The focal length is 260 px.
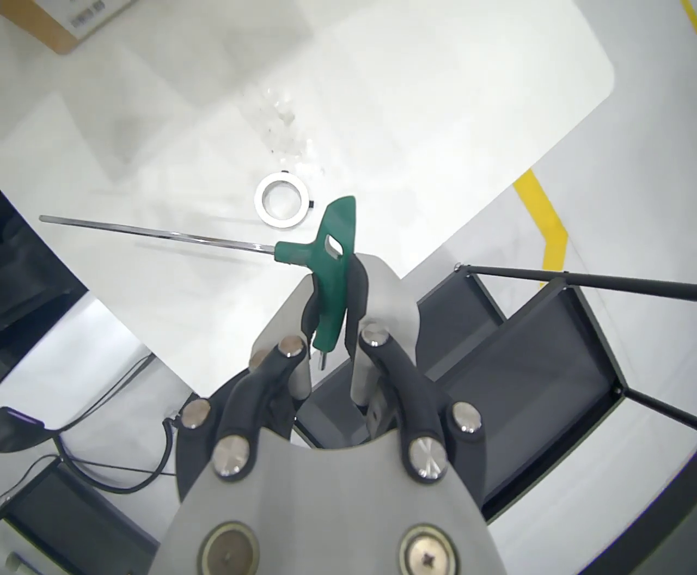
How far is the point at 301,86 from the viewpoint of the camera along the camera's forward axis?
23.6cm

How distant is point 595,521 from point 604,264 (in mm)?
1449

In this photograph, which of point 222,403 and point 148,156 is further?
point 148,156

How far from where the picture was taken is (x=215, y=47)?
0.223 m

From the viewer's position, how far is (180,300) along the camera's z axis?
0.835ft

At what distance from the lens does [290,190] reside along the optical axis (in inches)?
9.84

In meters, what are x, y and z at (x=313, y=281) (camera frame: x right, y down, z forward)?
(-0.013, 0.002, 0.120)

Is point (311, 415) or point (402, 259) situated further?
point (311, 415)

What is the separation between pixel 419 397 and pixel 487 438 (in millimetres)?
665

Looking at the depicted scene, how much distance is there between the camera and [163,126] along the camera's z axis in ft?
0.754

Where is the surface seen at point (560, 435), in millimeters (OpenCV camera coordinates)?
(538, 386, 590)

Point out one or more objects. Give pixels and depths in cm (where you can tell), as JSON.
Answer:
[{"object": "ring", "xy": [283, 199]}, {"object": "key", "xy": [332, 257], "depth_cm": 12.1}]

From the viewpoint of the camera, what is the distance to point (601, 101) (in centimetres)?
25.9

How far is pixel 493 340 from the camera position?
53.3 centimetres

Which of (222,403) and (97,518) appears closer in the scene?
(222,403)

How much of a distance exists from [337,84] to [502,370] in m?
0.599

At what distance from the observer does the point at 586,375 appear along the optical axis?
1.901ft

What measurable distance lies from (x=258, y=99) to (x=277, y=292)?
182 mm
